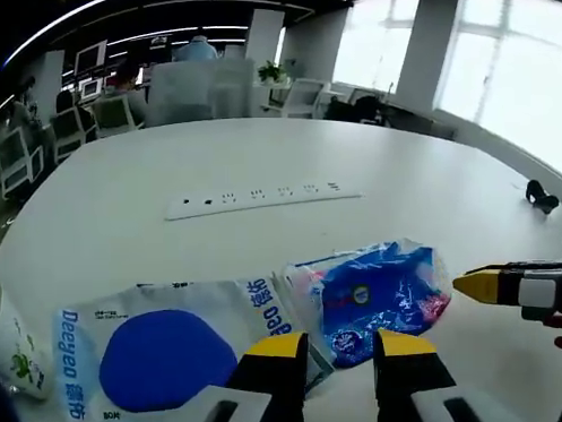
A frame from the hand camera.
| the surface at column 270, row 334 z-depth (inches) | 5.9 |
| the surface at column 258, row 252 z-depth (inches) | 9.7 |
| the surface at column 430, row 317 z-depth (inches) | 6.5 |
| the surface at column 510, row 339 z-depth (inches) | 5.2 |
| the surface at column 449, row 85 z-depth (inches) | 74.8 |
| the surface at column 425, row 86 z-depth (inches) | 84.3 |
